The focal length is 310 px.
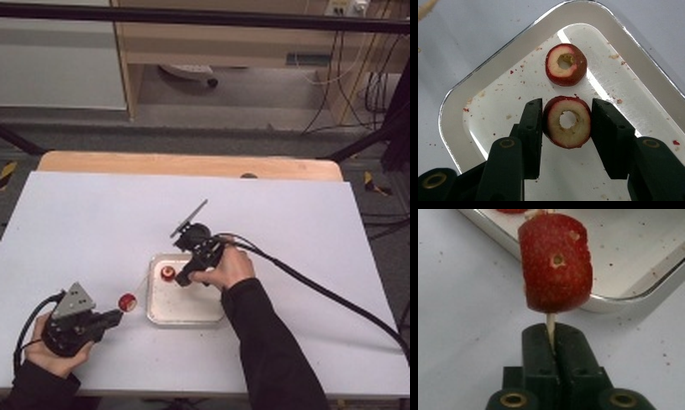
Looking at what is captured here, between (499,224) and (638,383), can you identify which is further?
(499,224)

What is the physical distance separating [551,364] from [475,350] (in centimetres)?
7.0

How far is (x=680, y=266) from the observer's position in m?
0.170

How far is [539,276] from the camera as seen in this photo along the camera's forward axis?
0.262 ft

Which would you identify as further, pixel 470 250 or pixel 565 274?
pixel 470 250

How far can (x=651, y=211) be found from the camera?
0.226 metres

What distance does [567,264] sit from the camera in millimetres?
79

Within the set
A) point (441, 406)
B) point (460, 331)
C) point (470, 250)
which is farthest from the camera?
point (470, 250)

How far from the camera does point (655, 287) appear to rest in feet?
0.518

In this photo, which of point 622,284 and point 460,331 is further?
point 622,284

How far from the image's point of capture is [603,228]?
205 millimetres

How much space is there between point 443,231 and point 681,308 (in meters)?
0.142

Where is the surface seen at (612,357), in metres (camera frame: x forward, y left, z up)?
(0.152, -0.028, -0.023)

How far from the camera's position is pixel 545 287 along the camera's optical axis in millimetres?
80

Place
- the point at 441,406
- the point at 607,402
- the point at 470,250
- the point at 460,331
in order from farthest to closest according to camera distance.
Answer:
the point at 470,250
the point at 460,331
the point at 441,406
the point at 607,402

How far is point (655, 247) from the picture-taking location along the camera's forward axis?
0.203 m

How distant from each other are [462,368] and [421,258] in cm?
7.1

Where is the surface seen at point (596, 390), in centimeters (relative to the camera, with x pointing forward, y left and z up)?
(7.4, -1.0, -1.9)

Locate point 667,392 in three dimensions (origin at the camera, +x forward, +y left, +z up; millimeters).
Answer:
(146, -52, -38)

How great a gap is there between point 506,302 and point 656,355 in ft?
0.258

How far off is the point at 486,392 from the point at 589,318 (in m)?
0.065

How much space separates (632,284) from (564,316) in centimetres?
4.5

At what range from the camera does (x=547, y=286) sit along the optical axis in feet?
0.263
